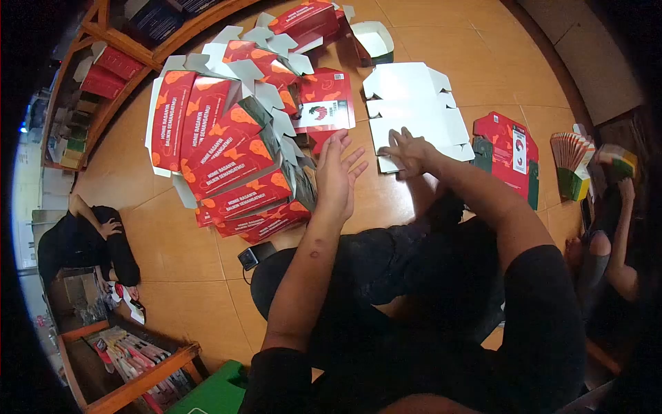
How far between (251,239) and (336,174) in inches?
10.56

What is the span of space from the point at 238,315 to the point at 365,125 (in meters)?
0.784

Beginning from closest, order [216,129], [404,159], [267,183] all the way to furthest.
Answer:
[216,129], [267,183], [404,159]

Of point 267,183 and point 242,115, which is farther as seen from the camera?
point 267,183

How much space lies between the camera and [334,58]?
1.984 feet

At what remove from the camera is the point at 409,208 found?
22.33 inches

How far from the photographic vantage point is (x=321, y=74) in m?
0.492

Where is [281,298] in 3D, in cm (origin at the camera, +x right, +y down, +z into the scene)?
(-9.0, 14.4, 31.0)

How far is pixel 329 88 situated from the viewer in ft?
1.603

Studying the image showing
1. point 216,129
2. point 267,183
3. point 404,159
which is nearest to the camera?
point 216,129

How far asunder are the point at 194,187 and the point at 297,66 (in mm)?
362

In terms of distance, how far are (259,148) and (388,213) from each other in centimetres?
39.0

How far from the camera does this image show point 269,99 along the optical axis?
1.156ft

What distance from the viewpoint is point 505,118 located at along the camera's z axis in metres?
0.506

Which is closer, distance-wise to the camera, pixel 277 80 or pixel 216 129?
pixel 216 129

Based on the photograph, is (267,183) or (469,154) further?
(469,154)

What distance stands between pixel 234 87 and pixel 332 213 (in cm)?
29.3

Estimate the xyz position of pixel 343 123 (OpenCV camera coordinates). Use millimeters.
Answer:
(15, -211, 497)

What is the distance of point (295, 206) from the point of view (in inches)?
16.12

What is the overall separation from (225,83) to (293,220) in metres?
0.298

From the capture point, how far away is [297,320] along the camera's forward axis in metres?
0.305

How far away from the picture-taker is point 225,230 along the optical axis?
407mm

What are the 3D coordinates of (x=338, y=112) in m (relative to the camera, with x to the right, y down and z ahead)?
(0.002, -0.241, 0.493)
